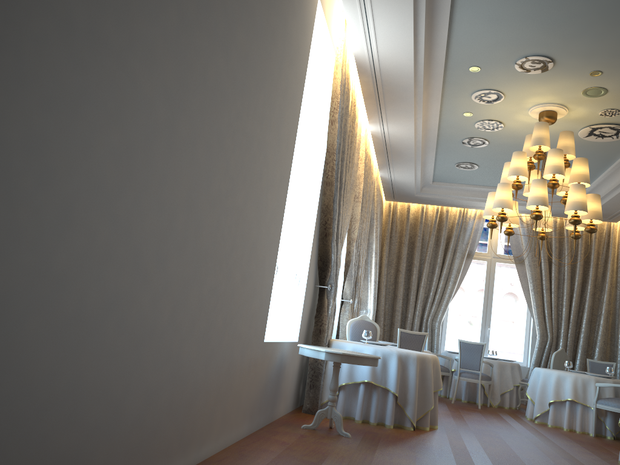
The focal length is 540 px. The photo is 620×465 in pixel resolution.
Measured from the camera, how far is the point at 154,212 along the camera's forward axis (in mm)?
2532

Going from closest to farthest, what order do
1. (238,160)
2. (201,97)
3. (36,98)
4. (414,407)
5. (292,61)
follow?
1. (36,98)
2. (201,97)
3. (238,160)
4. (292,61)
5. (414,407)

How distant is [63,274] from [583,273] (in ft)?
38.9

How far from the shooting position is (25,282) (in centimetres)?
176

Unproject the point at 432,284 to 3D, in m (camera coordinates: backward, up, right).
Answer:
(-11.94, -1.15, 2.73)

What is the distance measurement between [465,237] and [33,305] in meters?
11.1

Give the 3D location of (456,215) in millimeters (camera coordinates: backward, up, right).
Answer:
(-12274, 394, 3342)

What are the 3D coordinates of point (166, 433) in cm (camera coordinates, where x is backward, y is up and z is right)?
(-291, -109, -78)

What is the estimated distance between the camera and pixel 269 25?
151 inches

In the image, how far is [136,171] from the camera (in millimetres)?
2339

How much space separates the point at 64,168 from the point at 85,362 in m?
0.78

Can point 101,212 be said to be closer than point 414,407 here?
Yes

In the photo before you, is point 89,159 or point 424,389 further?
point 424,389

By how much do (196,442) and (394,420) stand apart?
127 inches

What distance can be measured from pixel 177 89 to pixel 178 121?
0.15 m

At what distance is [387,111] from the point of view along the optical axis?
7554mm

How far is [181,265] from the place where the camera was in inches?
113

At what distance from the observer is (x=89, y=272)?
209 cm

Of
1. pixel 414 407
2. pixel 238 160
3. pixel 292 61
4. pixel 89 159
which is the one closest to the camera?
pixel 89 159

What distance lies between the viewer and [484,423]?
7.34 metres

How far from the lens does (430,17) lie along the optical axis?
5.54m

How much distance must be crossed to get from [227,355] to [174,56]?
81.6 inches

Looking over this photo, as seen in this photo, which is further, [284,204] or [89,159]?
[284,204]
